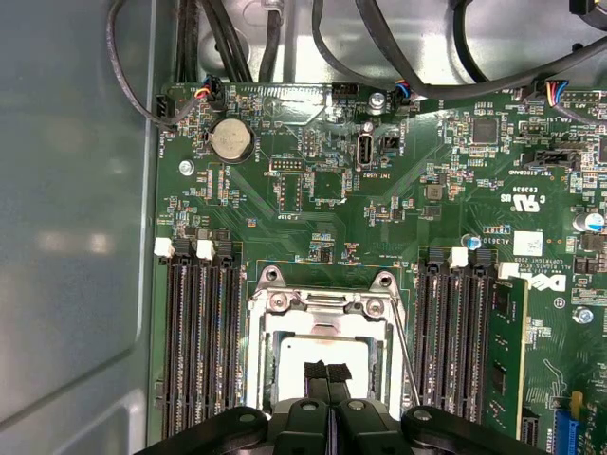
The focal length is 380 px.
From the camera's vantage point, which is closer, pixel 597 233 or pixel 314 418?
pixel 314 418

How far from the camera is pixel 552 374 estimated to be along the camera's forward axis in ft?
0.580

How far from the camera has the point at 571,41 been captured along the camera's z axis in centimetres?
18.8

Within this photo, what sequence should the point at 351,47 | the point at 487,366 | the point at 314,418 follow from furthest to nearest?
the point at 351,47
the point at 487,366
the point at 314,418

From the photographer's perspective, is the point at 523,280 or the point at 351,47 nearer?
the point at 523,280

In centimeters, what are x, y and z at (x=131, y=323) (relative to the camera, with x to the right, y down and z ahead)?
(-8.3, 4.4, 18.1)

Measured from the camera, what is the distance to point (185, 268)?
188 millimetres

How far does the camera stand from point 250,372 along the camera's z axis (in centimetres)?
18.8

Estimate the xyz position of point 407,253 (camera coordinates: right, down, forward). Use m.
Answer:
(0.050, 0.010, 0.182)

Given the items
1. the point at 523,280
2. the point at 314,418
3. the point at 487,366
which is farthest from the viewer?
the point at 487,366

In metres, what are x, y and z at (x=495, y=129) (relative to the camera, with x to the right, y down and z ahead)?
(0.092, -0.049, 0.178)

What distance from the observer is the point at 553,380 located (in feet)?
0.580

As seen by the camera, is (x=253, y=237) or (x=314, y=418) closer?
(x=314, y=418)

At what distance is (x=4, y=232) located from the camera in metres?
0.109

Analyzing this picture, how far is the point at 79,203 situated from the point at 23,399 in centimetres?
6.9

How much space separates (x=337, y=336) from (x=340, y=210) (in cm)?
6.0

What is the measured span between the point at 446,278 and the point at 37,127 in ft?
0.566

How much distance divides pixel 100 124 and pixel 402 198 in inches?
5.42

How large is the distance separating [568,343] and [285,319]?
0.135m

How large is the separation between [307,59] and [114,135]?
0.106 m

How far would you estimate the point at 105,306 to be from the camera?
0.527 ft

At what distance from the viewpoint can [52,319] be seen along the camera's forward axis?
130mm

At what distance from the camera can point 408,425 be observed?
3.96 inches
